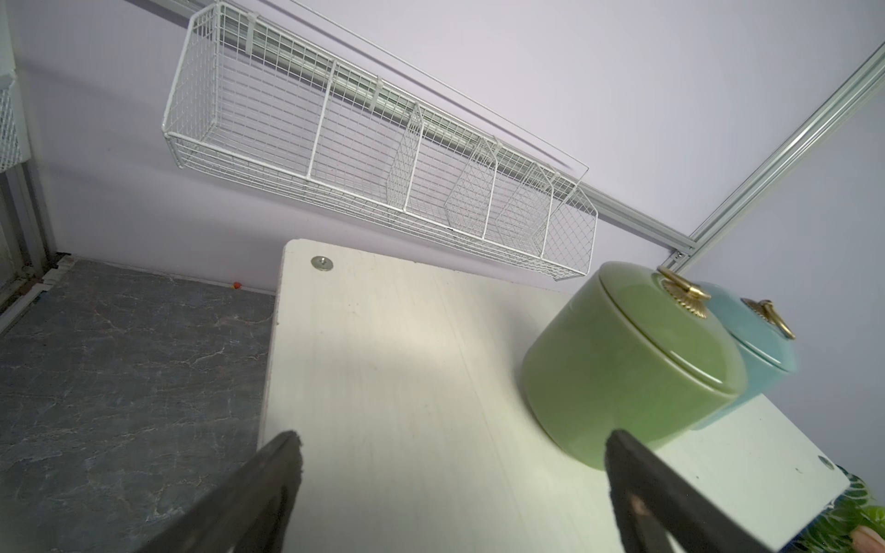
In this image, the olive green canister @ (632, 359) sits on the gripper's right.
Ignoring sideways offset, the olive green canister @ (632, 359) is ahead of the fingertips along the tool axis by 0.040 metres.
